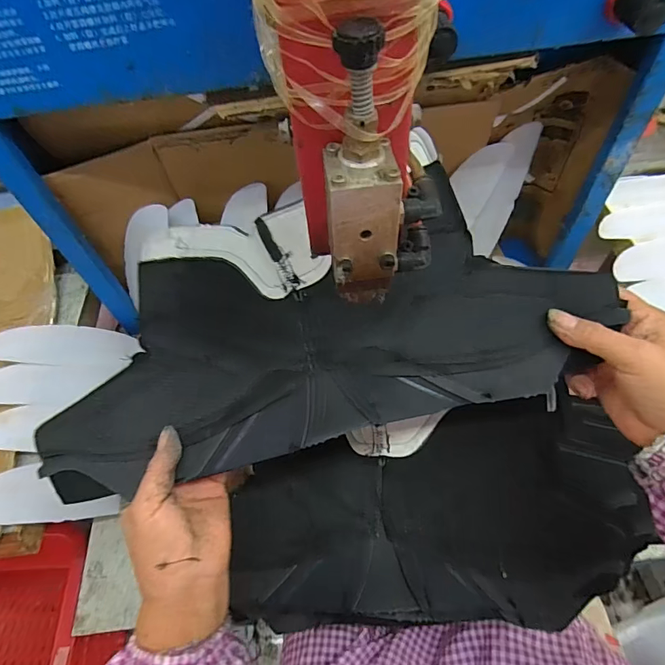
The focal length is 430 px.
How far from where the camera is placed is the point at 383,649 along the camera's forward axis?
49.7 centimetres

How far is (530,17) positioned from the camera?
1.163 feet

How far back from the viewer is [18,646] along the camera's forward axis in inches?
29.09

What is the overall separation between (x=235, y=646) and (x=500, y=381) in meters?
0.273

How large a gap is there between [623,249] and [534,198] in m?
0.138

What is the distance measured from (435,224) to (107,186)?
0.382 meters

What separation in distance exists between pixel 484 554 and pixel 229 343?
0.947 feet

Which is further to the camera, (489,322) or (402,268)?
(489,322)

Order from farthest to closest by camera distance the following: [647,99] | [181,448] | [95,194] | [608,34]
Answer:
[95,194] → [647,99] → [608,34] → [181,448]

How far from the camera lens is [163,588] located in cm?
28.5

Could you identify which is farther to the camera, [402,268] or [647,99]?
[647,99]

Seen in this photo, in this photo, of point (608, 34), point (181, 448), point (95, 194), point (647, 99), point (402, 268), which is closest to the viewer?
point (402, 268)

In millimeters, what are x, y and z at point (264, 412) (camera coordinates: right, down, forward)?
(-52, 61, 329)

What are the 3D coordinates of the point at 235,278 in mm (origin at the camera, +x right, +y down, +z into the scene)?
(-83, -47, 372)

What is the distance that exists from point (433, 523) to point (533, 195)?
492mm

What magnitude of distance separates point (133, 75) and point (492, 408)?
0.424m

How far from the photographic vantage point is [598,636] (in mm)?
492

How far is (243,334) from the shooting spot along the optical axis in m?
0.352

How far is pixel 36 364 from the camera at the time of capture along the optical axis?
53.7cm

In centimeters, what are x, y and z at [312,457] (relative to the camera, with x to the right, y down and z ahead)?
(-1.9, 11.9, 41.1)

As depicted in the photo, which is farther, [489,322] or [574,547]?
[574,547]

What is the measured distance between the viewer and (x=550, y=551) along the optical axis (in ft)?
1.277

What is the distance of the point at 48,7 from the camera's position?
0.317m
